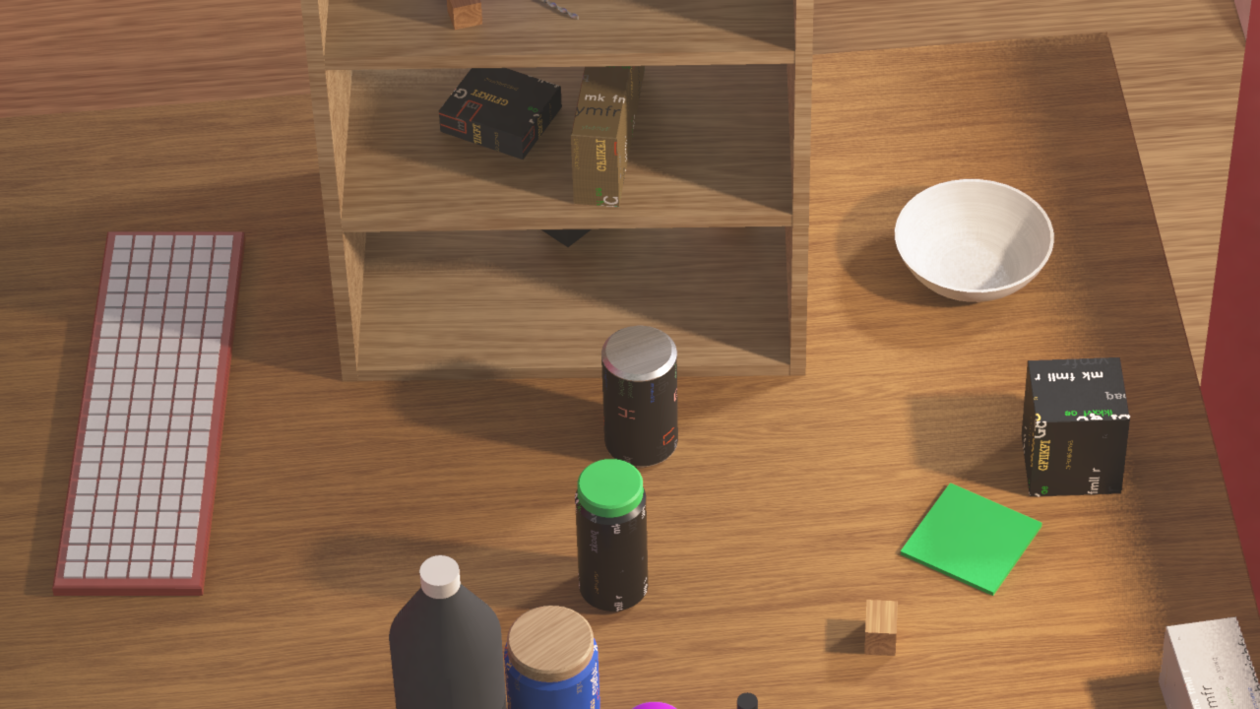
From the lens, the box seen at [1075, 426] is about 3.33 m away.
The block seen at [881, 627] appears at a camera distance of 3.26 m.
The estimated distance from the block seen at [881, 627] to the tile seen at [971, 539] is 0.15 m.
